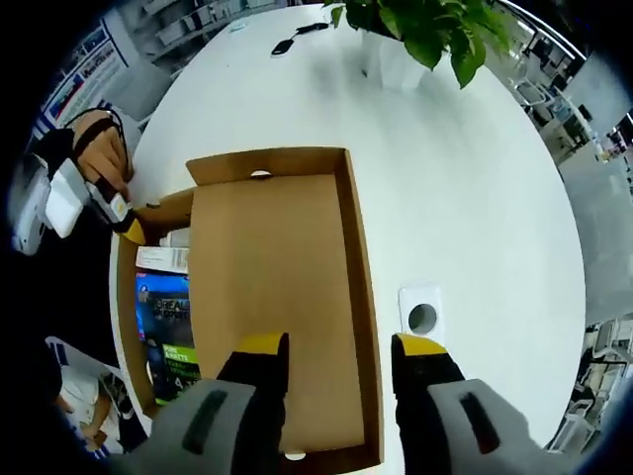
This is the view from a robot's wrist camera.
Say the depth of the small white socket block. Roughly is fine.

About 24 cm.

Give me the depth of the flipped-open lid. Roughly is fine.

About 17 cm.

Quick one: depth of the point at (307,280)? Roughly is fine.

About 18 cm.

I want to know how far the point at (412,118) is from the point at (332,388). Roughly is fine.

About 43 cm.

